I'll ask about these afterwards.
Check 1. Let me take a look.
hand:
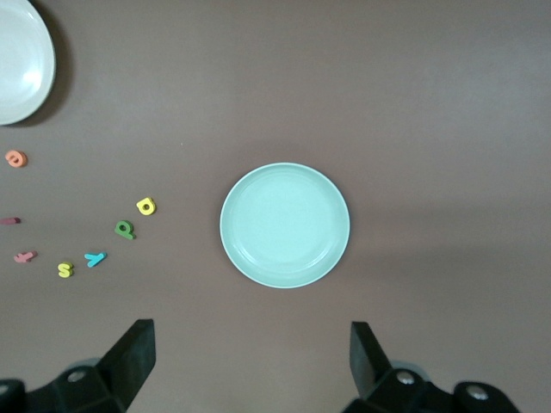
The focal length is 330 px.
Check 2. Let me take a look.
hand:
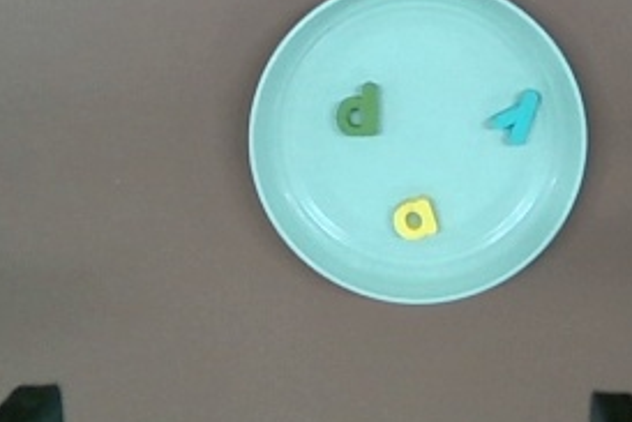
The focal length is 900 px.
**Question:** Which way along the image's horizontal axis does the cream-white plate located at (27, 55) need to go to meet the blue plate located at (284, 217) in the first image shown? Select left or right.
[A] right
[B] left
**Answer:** A

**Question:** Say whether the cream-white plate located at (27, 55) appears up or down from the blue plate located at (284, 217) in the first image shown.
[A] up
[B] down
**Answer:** A

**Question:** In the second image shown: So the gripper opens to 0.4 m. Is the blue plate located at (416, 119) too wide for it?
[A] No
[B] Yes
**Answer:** A

